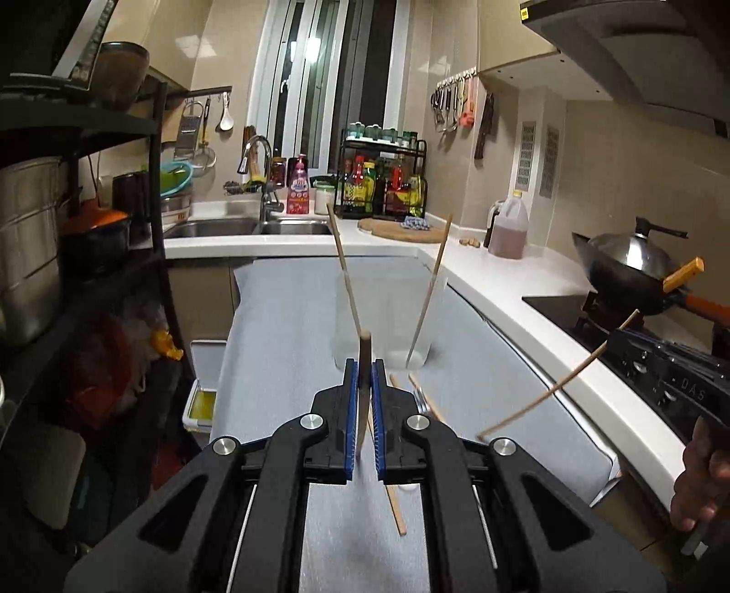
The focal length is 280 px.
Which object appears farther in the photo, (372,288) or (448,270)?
(448,270)

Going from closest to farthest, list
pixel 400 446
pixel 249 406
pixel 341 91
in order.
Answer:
pixel 400 446 < pixel 249 406 < pixel 341 91

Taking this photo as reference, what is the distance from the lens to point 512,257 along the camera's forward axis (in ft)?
3.008

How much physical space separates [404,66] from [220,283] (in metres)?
1.381

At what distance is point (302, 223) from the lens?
3.812ft

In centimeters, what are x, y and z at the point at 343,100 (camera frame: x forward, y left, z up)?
(118.4, 11.2, 100.6)

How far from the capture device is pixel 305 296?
59.6cm

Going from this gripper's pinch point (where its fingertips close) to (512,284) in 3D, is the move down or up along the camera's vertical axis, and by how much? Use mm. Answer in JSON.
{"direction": "up", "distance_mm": 67}

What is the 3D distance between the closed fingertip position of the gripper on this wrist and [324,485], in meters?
0.188

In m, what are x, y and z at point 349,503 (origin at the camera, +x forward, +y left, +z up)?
(0.215, 0.016, -0.199)

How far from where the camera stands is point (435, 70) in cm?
103.6

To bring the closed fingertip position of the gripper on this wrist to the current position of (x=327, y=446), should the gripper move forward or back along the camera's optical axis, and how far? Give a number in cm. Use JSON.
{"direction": "back", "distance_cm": 6.1}

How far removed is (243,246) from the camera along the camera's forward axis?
0.751 metres

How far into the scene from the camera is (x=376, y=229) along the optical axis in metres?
0.982

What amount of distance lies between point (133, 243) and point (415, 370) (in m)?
0.921

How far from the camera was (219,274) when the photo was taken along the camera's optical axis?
770mm

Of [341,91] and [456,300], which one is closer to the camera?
[456,300]

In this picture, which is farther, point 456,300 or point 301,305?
point 456,300

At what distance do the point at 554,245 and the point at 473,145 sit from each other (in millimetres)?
512

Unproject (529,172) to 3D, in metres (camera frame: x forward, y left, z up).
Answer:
(0.873, -0.635, 0.479)

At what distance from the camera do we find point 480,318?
574 mm

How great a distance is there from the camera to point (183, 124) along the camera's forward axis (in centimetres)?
93.4

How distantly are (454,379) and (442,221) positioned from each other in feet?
2.871

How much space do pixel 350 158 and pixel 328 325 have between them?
966 millimetres

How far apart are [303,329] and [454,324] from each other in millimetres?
298

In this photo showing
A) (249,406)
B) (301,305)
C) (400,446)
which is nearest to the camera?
(400,446)

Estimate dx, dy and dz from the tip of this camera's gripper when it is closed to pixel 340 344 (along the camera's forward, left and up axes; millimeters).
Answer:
(257, 35, -32)
